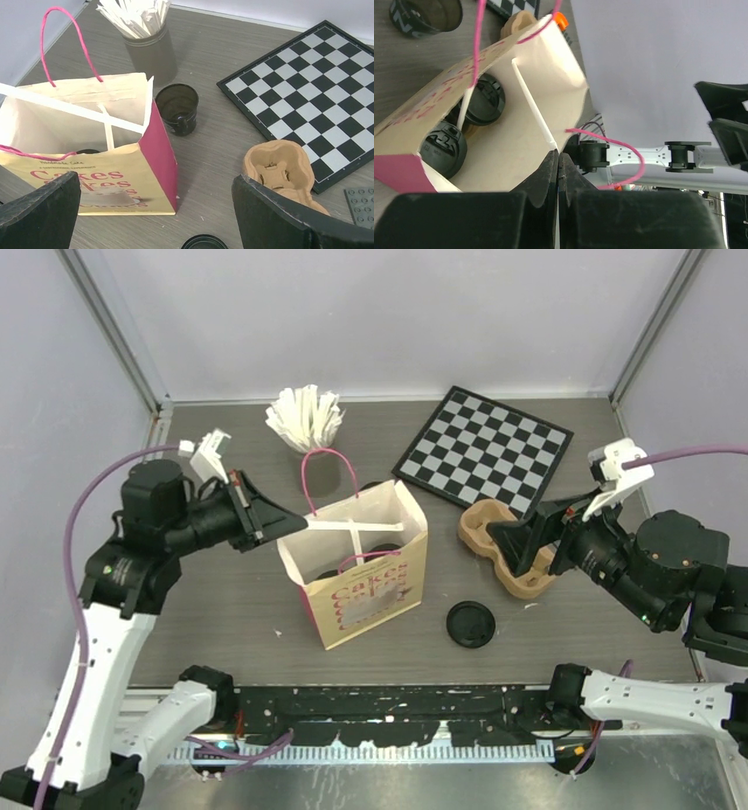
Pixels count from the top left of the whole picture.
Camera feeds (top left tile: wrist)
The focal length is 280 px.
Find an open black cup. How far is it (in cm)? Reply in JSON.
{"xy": [178, 108], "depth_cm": 61.6}
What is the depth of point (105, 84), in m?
0.394
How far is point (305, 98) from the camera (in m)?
0.581
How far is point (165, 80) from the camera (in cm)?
69.4
